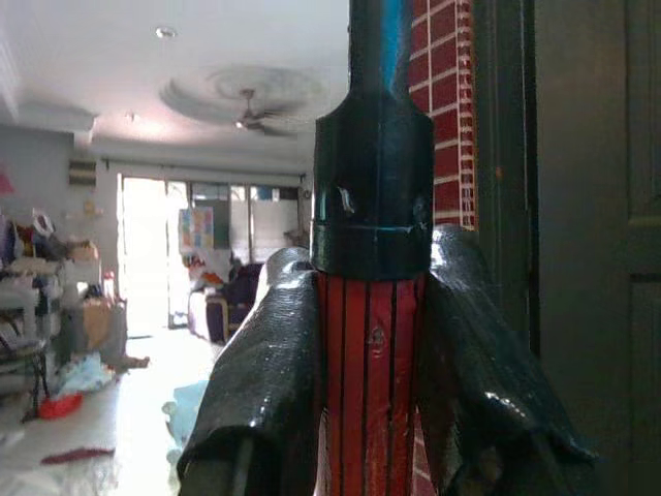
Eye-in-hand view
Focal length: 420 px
Along the viewing direction, how far away is the point at 417,255? Approx. 71 mm.
Please report the distance between the lens and the point at 385,61. Approx. 65 mm.
camera to the point at 333,383 distance pls Approx. 78 mm.
What's the range from the camera to the point at 481,298? Approx. 69 mm.
camera to the point at 286,313 distance pls Approx. 67 mm.
In three-dimensional space, how far apart are the point at 400,342 and the point at 286,313? Approx. 21 mm.
